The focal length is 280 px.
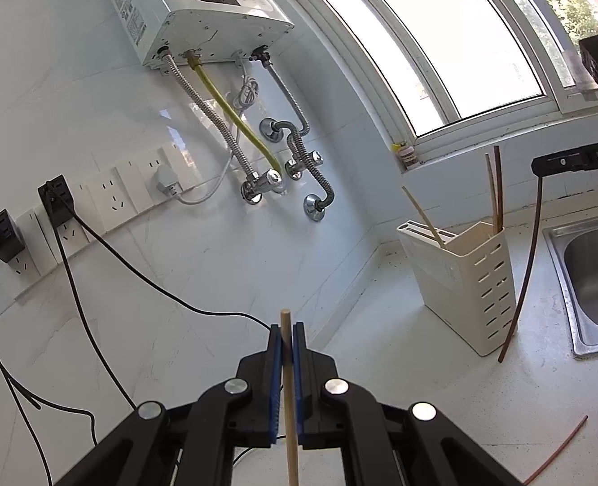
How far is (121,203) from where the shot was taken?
338mm

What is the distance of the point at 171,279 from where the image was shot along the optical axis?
0.38 m

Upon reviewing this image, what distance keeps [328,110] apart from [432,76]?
323 mm

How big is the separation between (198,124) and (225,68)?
20.1cm

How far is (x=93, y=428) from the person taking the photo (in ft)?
0.75

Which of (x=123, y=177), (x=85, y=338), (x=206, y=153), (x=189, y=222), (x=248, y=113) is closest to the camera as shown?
(x=85, y=338)

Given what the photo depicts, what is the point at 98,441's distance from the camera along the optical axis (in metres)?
0.23

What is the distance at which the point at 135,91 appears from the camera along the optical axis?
0.38m

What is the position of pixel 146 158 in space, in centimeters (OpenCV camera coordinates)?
(-24.0, -13.9, 37.7)

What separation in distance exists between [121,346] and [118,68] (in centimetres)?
48.7

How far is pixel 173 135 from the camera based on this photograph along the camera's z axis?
42.1 centimetres

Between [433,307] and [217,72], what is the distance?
0.66 m

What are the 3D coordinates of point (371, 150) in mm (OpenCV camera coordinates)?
(198, -255, 712)

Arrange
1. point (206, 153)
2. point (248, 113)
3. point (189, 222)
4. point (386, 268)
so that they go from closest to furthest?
point (189, 222), point (206, 153), point (248, 113), point (386, 268)

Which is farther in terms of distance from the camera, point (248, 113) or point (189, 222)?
point (248, 113)

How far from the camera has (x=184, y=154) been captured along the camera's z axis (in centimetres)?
42.7

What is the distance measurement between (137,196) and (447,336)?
531mm

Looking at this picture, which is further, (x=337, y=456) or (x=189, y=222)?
(x=189, y=222)

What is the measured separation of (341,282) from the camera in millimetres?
651

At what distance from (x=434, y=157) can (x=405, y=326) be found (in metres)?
0.47

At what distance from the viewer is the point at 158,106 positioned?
409 mm

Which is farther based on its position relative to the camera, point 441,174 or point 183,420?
point 441,174

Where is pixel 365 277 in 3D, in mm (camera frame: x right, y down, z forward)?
(175, 89, 710)
